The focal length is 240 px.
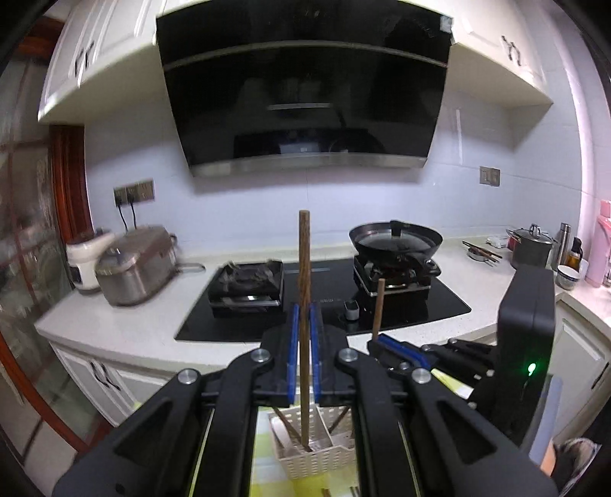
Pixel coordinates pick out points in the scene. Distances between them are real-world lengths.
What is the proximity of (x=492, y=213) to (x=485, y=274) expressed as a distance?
0.54 meters

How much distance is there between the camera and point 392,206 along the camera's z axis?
952 millimetres

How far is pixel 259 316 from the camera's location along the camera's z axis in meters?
0.59

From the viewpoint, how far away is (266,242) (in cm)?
97.7

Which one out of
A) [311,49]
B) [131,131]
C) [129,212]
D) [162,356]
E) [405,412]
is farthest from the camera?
[129,212]

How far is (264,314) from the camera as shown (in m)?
0.60

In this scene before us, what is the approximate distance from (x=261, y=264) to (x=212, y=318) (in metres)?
0.26

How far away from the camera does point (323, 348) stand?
88 mm

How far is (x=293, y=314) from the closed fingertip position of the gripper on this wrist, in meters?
0.02

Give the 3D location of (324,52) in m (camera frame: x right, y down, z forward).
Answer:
(0.057, -0.562, 0.486)

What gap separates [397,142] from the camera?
0.73 m

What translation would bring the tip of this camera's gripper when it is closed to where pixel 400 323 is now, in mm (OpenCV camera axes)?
(235, 139, 392)

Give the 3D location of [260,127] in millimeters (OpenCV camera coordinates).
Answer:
(-141, -401, 672)

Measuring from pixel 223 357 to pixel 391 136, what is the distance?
0.84m

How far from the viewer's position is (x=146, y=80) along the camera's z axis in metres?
0.56

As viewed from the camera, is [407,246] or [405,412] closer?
[405,412]

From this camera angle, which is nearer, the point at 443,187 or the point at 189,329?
the point at 189,329

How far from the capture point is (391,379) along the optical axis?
0.238 feet

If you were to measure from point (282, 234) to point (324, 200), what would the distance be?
222 millimetres

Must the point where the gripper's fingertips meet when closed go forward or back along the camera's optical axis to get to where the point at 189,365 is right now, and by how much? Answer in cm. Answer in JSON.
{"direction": "forward", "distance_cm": 30.2}

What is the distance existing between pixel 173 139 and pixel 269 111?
1.557 ft

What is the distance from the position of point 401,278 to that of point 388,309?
0.12m

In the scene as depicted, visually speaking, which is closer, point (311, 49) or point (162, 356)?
point (162, 356)

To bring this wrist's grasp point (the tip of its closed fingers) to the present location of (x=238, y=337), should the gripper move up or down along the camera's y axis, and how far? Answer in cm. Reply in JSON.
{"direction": "down", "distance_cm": 16.6}

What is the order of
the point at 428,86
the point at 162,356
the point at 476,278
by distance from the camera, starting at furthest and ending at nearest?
the point at 476,278 > the point at 428,86 > the point at 162,356

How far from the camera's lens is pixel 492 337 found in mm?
502

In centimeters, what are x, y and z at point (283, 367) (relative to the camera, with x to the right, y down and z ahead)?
(-0.8, 4.2, 7.8)
